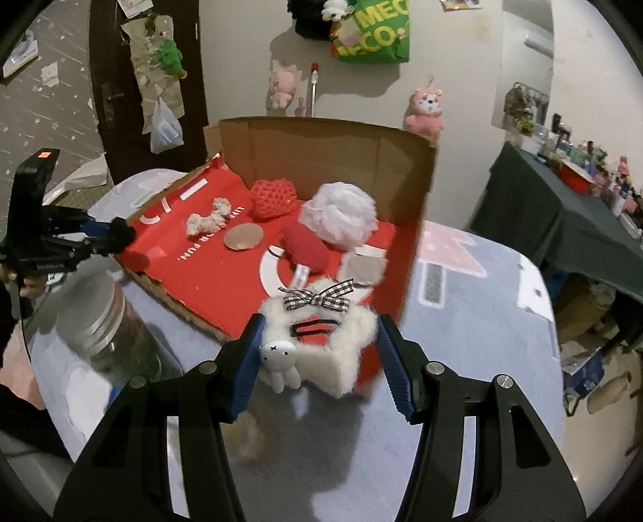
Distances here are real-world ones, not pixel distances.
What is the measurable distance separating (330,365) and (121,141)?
1488 mm

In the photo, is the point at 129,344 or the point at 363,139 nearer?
the point at 129,344

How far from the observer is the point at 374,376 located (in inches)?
5.36

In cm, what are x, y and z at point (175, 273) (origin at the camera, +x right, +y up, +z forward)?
(-18.4, -2.2, 27.8)

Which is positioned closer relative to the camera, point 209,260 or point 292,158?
point 209,260

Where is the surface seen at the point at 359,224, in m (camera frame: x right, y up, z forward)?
(0.048, 0.037, 0.287)

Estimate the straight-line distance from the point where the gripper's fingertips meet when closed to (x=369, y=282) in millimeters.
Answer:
140

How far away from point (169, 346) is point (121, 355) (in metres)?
0.115

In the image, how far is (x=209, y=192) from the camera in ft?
1.246

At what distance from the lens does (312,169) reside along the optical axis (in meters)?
0.358

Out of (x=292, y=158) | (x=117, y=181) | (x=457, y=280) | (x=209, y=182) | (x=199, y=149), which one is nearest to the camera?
(x=457, y=280)

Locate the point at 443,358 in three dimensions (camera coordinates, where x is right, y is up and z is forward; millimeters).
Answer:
(118, -97, 200)

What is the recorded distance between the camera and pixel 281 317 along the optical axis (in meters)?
0.115

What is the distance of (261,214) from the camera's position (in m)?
0.338

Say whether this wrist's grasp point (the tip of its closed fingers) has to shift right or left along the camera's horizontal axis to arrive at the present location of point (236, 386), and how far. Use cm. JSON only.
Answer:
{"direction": "left", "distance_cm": 2.7}

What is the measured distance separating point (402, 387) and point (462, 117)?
127.1cm

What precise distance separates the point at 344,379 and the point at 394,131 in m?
0.282

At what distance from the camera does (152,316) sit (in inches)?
9.15

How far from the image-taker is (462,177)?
43.03 inches

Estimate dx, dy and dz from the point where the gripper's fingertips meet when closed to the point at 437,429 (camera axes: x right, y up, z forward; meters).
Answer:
(0.029, -0.007, -0.084)

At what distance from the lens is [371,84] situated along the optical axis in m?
0.982

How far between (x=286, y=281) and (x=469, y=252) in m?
0.254

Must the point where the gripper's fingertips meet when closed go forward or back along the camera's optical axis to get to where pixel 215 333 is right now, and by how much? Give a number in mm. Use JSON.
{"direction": "forward", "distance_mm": 52}

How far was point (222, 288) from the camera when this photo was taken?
0.262 m

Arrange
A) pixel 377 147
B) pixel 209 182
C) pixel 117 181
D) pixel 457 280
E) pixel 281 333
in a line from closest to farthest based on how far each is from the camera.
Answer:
pixel 281 333 → pixel 457 280 → pixel 377 147 → pixel 209 182 → pixel 117 181

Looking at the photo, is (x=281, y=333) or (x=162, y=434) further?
(x=281, y=333)

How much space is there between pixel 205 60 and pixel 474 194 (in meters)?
1.882
